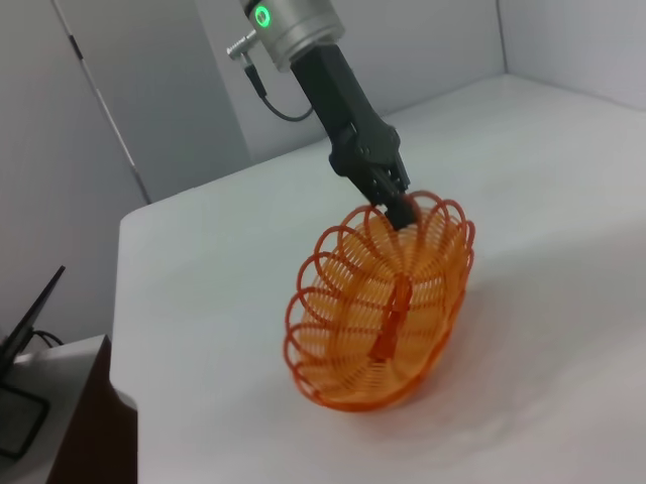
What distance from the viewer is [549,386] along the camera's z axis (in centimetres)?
37.1

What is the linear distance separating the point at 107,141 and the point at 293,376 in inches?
32.89

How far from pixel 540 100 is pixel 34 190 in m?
0.893

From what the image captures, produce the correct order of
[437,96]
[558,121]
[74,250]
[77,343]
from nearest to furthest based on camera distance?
[558,121]
[437,96]
[77,343]
[74,250]

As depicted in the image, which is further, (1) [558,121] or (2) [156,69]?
(2) [156,69]

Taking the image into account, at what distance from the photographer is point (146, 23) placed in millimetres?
1050

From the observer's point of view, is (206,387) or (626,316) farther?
(206,387)

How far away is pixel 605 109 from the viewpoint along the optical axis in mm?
701

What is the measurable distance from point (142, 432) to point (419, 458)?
20.7cm

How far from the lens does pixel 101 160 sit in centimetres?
114.5

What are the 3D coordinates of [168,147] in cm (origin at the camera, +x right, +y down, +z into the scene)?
(-30.3, -18.0, 115.2)

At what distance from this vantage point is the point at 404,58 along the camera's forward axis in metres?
0.872

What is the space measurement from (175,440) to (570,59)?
2.074ft

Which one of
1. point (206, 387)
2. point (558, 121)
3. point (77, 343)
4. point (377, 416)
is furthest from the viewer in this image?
point (77, 343)

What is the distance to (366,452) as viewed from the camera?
0.367 m

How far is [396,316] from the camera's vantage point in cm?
44.6

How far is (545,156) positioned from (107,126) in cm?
80.0

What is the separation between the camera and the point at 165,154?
45.56 inches

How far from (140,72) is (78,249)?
0.377 meters

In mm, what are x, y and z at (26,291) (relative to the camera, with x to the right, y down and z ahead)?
(-603, 96, 1229)

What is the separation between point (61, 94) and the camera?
3.537ft

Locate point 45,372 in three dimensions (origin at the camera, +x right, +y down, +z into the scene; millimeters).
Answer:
(-466, 212, 1014)

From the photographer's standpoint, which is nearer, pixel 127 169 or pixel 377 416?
pixel 377 416
